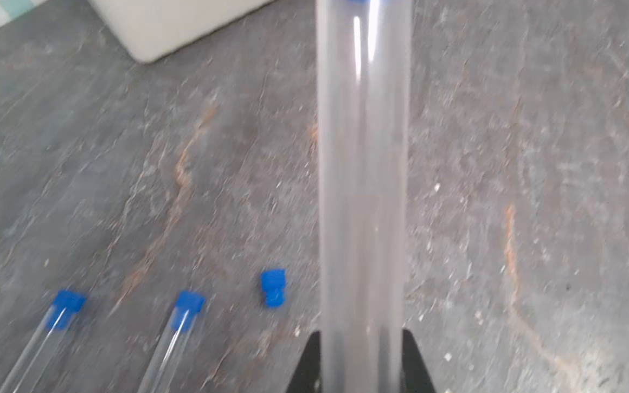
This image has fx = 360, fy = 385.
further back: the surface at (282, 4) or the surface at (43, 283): The surface at (282, 4).
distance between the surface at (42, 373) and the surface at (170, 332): 2.9 in.
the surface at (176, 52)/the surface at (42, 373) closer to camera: The surface at (42, 373).
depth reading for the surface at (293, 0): 16.0 in.
